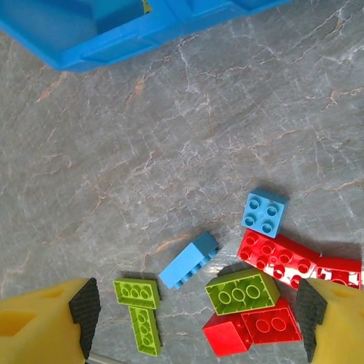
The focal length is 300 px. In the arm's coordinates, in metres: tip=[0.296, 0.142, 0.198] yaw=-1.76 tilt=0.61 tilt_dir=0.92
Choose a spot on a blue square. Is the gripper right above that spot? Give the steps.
Blue square: at (264, 210)
Going straight down, the gripper lands at: (313, 185)
Error right in the picture: about -0.035 m
Error up in the picture: about -0.022 m
Picture right, in the arm's axes = (cos(yaw), sin(yaw)) = (cos(-1.76), sin(-1.76)) = (-0.188, -0.982)
Picture up, in the arm's axes = (-sin(yaw), cos(yaw)) = (0.982, -0.188)
Move = error right * picture right + error up * picture up = -0.035 * (-0.188, -0.982) + (-0.022) * (0.982, -0.188) = (-0.015, 0.039) m
Target = tip + move = (0.296, 0.142) + (-0.015, 0.039) = (0.281, 0.181) m
Length of the move = sqrt((-0.015)^2 + 0.039^2) = 0.042 m
Lined up (within 0.02 m)? 0.042 >= 0.02, so no
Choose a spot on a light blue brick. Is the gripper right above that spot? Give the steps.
Light blue brick: at (190, 260)
Going straight down, the gripper lands at: (313, 185)
Error right in the picture: about -0.102 m
Error up in the picture: about -0.080 m
Picture right, in the arm's axes = (cos(yaw), sin(yaw)) = (cos(-1.76), sin(-1.76)) = (-0.188, -0.982)
Picture up, in the arm's axes = (-sin(yaw), cos(yaw)) = (0.982, -0.188)
Move = error right * picture right + error up * picture up = -0.102 * (-0.188, -0.982) + (-0.080) * (0.982, -0.188) = (-0.059, 0.115) m
Target = tip + move = (0.296, 0.142) + (-0.059, 0.115) = (0.237, 0.257) m
Length of the move = sqrt((-0.059)^2 + 0.115^2) = 0.129 m
Lined up (within 0.02 m)? 0.129 >= 0.02, so no
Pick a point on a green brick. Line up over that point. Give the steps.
Green brick: at (242, 291)
Going straight down, the gripper lands at: (313, 185)
Error right in the picture: about -0.052 m
Error up in the picture: about -0.103 m
Picture right, in the arm's axes = (cos(yaw), sin(yaw)) = (cos(-1.76), sin(-1.76)) = (-0.188, -0.982)
Picture up, in the arm's axes = (-sin(yaw), cos(yaw)) = (0.982, -0.188)
Move = error right * picture right + error up * picture up = -0.052 * (-0.188, -0.982) + (-0.103) * (0.982, -0.188) = (-0.091, 0.070) m
Target = tip + move = (0.296, 0.142) + (-0.091, 0.070) = (0.205, 0.212) m
Length of the move = sqrt((-0.091)^2 + 0.070^2) = 0.115 m
Already lined up (within 0.02 m)? 0.115 >= 0.02, so no
